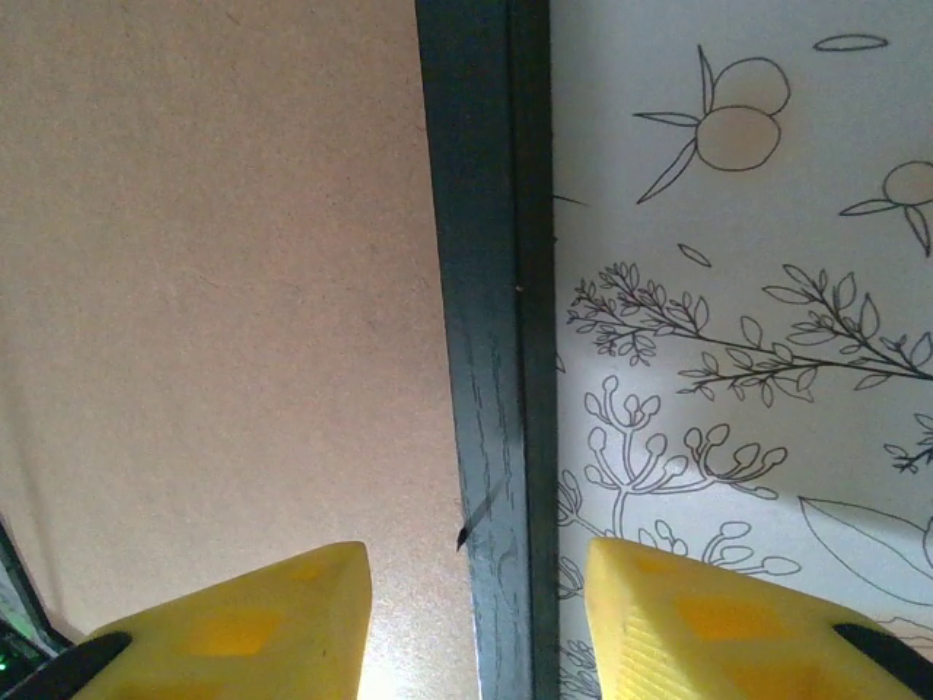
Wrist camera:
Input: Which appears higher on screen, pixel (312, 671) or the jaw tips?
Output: the jaw tips
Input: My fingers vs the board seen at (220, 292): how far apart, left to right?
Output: left by 6.7 centimeters
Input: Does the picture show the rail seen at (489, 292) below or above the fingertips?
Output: above
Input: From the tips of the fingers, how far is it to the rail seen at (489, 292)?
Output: 4.7 centimeters
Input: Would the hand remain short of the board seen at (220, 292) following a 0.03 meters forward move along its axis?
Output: yes
